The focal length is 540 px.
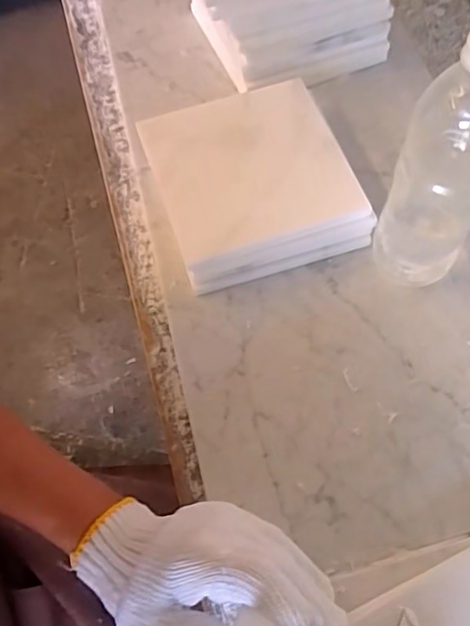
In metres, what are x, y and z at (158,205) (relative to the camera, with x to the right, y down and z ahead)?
(-0.064, -0.091, 0.476)

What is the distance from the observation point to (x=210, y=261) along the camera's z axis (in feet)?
1.357

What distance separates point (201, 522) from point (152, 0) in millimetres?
563

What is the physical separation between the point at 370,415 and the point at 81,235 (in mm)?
1248

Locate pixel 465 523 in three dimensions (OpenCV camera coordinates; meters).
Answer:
(0.155, 0.142, 0.349)

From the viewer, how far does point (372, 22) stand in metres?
0.521

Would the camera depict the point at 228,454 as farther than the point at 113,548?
Yes

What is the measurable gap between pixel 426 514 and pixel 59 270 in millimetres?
1250

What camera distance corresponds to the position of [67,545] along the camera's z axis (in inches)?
12.87

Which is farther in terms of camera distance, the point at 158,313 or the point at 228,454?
the point at 158,313

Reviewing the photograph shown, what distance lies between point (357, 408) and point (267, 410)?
66mm

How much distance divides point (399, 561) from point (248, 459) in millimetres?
120

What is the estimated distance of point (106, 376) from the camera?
1.286 m

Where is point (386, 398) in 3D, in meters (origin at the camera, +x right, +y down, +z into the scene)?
(0.111, 0.064, 0.390)

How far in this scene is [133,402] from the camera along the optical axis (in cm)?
126.0

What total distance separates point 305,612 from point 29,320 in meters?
1.235

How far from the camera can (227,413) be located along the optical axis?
0.394 meters

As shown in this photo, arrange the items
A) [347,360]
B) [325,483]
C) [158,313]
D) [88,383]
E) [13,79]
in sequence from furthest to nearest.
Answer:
[13,79] > [88,383] > [158,313] > [347,360] > [325,483]

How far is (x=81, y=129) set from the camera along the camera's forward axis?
1.669 m

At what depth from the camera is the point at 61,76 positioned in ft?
5.827

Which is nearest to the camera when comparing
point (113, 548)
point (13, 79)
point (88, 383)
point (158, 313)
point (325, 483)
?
point (113, 548)

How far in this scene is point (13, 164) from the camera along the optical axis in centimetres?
164.6

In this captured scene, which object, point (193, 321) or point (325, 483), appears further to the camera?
point (193, 321)
